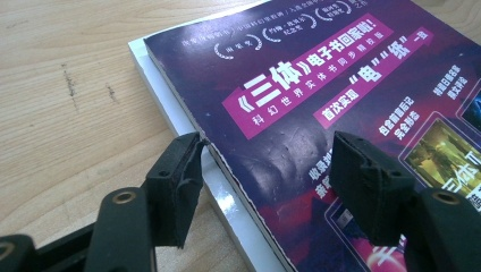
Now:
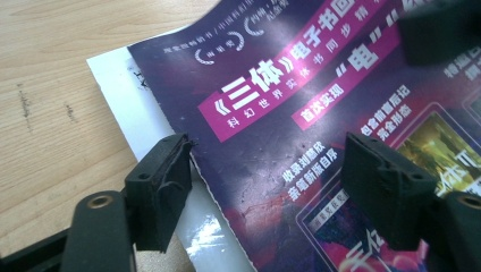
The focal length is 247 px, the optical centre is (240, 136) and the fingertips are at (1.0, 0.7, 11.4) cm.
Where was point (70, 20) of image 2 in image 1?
[106, 3]
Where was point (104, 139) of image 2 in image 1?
[145, 121]
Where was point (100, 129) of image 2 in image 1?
[140, 111]
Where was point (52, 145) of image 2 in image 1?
[98, 124]
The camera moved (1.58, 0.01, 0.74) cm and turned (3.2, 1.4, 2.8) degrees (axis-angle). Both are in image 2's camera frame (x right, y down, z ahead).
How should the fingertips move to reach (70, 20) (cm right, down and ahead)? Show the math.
In image 1: (106, 3)
Lens distortion: small
Without the rotation = (106, 3) rotated by (-3.2, -1.4, -2.8) degrees = (96, 25)
Disparity in x = 96 - 70 = 26 px
Pixels from centre = 96 - 240 = -144 px
Depth = (focal length * move right - pixels from centre * move ahead) / disparity = (247 * 1.58 - (-144) * 0.74) / 26 = (390.26 - (-106.56)) / 26 = 496.82 / 26 = 19.1 cm
Right of the camera ~ -13.3 cm
Down from the camera ~ -9.0 cm
From the fingertips = (right, down, depth) - fingertips = (-13.3, -9.0, 19.1) - (1.0, 0.7, 11.4) = (-14.3, -9.7, 7.7) cm
Between the fingers? no
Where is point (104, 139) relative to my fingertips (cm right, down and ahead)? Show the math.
In image 1: (145, 121)
Lens distortion: small
Without the rotation = (145, 121) rotated by (-3.2, -1.4, -2.8) degrees = (138, 140)
Disparity in x = 138 - 104 = 34 px
Pixels from centre = 138 - 240 = -102 px
Depth = (focal length * move right - pixels from centre * move ahead) / disparity = (247 * 1.58 - (-102) * 0.74) / 34 = (390.26 - (-75.48)) / 34 = 465.74 / 34 = 13.7 cm
Right of the camera = (x - centre x) * depth / focal length = (104 - 240) * 13.7 / 247 = -7.5 cm
Down from the camera = (y - centre y) * depth / focal length = (139 - 136) * 13.7 / 247 = 0.2 cm
From the fingertips = (right, down, depth) - fingertips = (-7.5, 0.2, 13.7) - (1.0, 0.7, 11.4) = (-8.5, -0.5, 2.3) cm
Between the fingers? no
